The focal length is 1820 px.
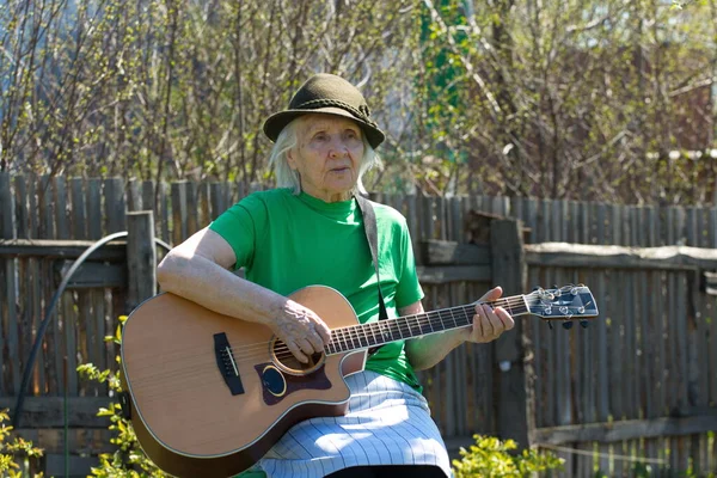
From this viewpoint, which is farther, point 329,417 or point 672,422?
point 672,422

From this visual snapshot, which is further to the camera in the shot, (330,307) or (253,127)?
(253,127)

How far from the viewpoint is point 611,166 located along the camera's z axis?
54.5 ft

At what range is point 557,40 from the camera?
49.5 ft

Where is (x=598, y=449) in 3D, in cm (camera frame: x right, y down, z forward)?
(159, 140, 1212)

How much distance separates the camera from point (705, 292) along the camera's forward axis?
12891 millimetres

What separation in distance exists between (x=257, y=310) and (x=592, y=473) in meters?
6.78

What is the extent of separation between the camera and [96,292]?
30.1 feet

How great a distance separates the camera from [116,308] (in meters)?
9.23

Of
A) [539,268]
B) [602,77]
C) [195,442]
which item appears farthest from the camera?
[602,77]

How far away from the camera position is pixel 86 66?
11226 mm

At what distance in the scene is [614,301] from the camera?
12.2m

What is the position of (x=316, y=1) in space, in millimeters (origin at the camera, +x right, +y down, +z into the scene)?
(-290, -1621, 12447)

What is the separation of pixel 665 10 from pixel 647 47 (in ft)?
1.74

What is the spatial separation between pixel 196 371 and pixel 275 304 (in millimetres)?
322

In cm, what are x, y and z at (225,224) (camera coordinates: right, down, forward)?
(-43, -5, 583)

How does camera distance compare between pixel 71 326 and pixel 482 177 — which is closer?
pixel 71 326

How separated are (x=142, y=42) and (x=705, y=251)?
4230 mm

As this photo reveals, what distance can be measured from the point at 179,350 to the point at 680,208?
7870 mm

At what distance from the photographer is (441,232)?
36.0 ft

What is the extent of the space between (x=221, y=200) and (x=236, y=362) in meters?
4.15

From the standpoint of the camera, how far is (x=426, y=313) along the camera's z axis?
601cm

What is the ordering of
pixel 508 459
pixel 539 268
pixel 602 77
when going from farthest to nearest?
1. pixel 602 77
2. pixel 539 268
3. pixel 508 459
